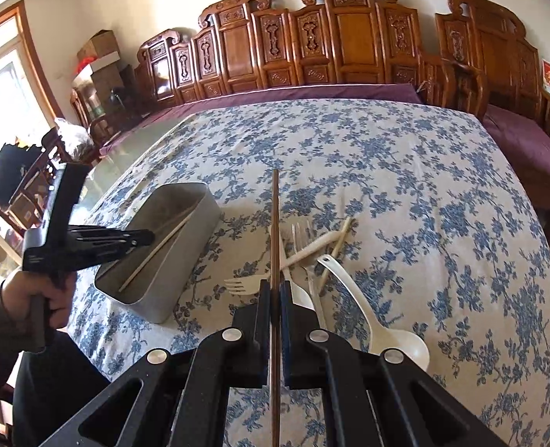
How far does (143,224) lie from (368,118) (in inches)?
20.95

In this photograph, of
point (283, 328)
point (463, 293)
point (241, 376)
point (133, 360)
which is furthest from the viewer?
point (133, 360)

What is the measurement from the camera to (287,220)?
1.095 ft

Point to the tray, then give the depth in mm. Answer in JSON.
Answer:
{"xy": [183, 262], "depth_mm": 288}

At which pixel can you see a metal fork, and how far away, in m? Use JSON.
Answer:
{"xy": [299, 234], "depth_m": 0.312}

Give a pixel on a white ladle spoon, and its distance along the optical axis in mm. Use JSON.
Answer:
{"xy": [373, 317], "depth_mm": 203}

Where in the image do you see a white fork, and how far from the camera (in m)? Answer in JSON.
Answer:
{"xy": [245, 284], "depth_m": 0.277}

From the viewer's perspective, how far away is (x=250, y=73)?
4.147 feet

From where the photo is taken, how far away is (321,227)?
31.2 cm

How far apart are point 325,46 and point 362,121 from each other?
88.3 centimetres

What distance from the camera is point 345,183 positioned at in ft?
1.188

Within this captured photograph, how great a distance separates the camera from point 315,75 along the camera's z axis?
1139mm

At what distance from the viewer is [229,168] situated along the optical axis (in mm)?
470

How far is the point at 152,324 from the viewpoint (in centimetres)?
26.0

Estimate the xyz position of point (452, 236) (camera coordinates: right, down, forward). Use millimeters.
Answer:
(232, 16, 251)

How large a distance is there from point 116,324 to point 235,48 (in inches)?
60.81

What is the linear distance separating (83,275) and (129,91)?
1.920 metres

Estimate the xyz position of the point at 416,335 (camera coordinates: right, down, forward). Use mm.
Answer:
(131, 103, 176)

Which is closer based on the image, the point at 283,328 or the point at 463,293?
the point at 283,328

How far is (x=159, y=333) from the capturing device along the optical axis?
0.250m

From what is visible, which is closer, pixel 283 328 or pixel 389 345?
pixel 283 328
